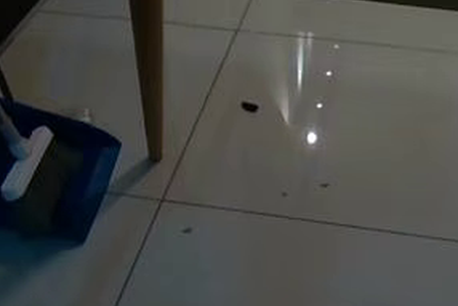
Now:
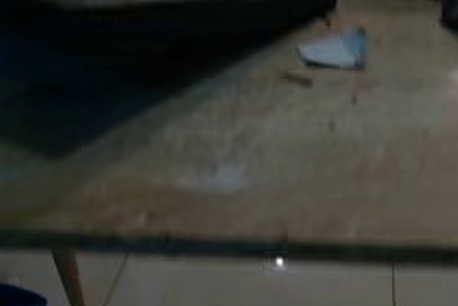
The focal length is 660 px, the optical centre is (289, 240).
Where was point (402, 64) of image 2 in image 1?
out of view
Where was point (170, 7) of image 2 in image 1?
out of view
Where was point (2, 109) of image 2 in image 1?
out of view
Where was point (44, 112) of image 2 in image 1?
out of view
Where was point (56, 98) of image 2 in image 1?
out of view
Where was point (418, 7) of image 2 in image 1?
out of view
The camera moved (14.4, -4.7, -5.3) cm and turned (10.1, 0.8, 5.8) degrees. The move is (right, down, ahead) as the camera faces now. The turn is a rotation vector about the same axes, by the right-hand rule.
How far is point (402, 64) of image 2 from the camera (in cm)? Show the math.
Same point in image 1: out of view, so can't triangulate
Estimated depth ≈ 39.2 cm
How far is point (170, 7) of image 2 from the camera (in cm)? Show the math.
Same point in image 1: out of view, so can't triangulate
Estimated depth ≈ 31.6 cm
